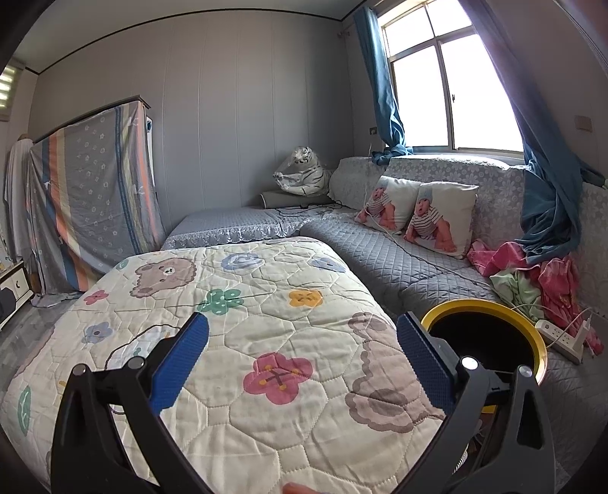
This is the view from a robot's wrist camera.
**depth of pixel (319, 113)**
roughly 2.38 m

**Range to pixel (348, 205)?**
roughly 2.12 m

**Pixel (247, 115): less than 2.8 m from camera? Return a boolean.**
true

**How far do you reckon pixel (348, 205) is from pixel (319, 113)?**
roughly 1.20 m

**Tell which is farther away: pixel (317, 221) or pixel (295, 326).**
pixel (317, 221)

